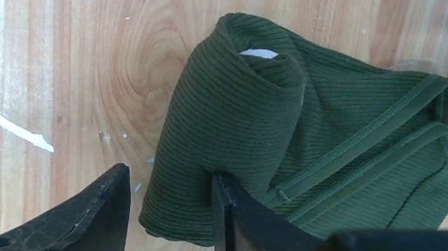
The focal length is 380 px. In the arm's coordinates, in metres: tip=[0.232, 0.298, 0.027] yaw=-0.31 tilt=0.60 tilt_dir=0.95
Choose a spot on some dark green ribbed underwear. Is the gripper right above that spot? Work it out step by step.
Dark green ribbed underwear: at (321, 125)
Going straight down, the gripper lands at: (169, 174)
Error right in the image ≈ 0.070 m
Error up in the image ≈ 0.012 m
Image right, in the arm's axes = (cos(yaw), sin(yaw)) = (cos(-0.31), sin(-0.31)) = (0.952, -0.305)
Image up, in the arm's axes = (-sin(yaw), cos(yaw)) = (0.305, 0.952)
Move = error right · image right + error up · image up = 0.070 · (0.952, -0.305) + 0.012 · (0.305, 0.952) = (0.070, -0.010) m
Target = tip + move = (0.232, 0.298) + (0.070, -0.010) = (0.302, 0.288) m
Distance to move = √(0.070² + (-0.010)²) = 0.071 m
Lined up (within 0.02 m)? 0.071 ≥ 0.02, so no
